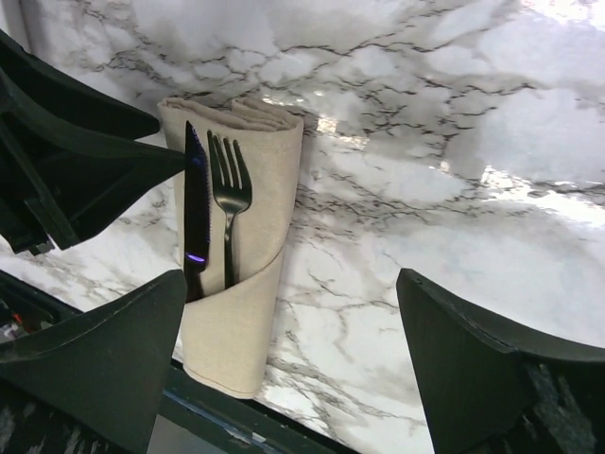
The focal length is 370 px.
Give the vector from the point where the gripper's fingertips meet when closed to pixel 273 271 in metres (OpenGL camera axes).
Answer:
(-0.016, -0.010, -0.109)

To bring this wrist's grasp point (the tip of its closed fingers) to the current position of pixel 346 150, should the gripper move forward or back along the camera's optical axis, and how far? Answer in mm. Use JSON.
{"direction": "forward", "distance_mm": 64}

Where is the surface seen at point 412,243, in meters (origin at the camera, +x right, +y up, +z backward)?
(0.066, -0.009, -0.227)

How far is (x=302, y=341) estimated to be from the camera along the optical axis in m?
0.313

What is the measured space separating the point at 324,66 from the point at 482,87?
0.078 metres

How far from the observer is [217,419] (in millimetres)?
444

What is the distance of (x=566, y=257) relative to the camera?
197 mm

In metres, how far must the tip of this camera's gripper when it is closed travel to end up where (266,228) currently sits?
0.091

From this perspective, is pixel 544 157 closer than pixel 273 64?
Yes

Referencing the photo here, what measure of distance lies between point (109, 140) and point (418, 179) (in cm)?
16.2

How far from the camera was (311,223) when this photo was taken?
24.8 cm

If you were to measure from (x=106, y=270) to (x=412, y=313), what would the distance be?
33.9 cm

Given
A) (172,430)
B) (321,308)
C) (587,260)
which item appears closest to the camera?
(587,260)

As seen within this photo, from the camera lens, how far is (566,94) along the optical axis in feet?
0.531

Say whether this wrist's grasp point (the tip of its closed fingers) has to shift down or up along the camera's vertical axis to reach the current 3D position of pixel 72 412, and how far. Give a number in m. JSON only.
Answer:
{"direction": "down", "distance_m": 0.019}

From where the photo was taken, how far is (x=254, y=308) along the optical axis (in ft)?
0.913

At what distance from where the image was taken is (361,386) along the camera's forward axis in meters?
0.314

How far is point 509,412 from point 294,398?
0.324m

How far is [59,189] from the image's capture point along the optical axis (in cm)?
18.5

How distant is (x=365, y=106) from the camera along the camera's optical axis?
0.197 metres

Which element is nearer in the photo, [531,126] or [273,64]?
[531,126]

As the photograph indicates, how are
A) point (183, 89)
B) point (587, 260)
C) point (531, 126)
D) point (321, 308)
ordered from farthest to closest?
1. point (321, 308)
2. point (183, 89)
3. point (587, 260)
4. point (531, 126)

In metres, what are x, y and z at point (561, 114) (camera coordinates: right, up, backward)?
(0.116, 0.052, -0.166)

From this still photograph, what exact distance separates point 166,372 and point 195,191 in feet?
0.448

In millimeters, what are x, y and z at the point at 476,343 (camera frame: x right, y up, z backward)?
(38, -25, -81)

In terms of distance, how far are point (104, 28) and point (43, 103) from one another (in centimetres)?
7.4

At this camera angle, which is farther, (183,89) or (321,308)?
(321,308)
